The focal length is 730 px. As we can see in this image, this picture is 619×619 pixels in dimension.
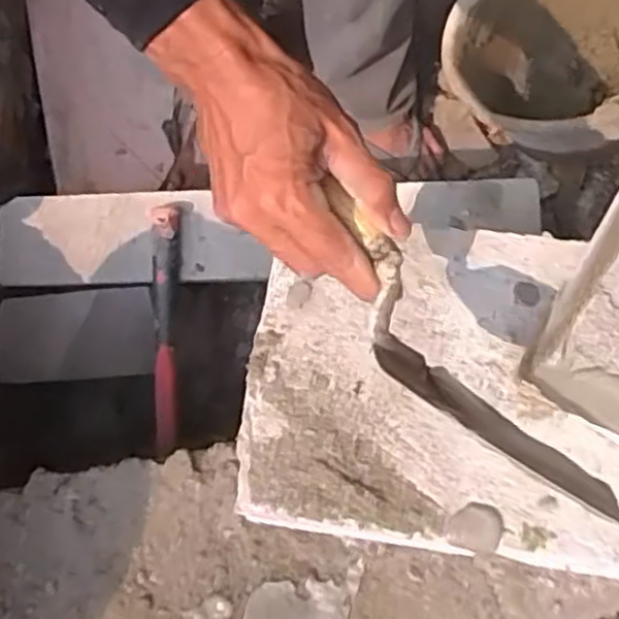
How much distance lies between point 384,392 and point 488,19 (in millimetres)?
672

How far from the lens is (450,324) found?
1.503ft

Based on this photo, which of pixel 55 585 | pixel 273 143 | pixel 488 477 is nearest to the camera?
pixel 273 143

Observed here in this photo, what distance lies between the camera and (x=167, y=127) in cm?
99.6

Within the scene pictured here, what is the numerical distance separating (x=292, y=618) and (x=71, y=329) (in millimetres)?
434

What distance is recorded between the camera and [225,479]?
530 mm

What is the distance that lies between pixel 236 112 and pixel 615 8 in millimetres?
746

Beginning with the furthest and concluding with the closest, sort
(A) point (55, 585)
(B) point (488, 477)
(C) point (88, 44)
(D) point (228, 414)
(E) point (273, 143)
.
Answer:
(C) point (88, 44) → (D) point (228, 414) → (A) point (55, 585) → (B) point (488, 477) → (E) point (273, 143)

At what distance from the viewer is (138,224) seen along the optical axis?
2.526 feet

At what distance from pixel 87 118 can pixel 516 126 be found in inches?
23.32

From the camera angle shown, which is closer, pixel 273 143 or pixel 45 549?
pixel 273 143

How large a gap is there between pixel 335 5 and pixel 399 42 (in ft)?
0.345

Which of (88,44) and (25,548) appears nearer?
(25,548)

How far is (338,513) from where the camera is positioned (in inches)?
16.84

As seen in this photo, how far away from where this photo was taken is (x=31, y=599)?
1.676 ft

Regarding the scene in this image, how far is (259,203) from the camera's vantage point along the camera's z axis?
0.363 m

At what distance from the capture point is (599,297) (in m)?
0.303

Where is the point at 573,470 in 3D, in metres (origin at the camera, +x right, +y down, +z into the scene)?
(0.113, 0.066, 0.323)

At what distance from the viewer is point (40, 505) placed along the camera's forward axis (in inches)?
20.81

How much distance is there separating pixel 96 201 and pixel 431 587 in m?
0.507

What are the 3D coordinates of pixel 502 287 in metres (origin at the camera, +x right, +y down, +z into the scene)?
(0.123, -0.017, 0.463)

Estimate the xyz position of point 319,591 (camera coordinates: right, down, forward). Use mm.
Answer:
(7, 178, 506)

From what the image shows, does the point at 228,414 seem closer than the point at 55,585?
No
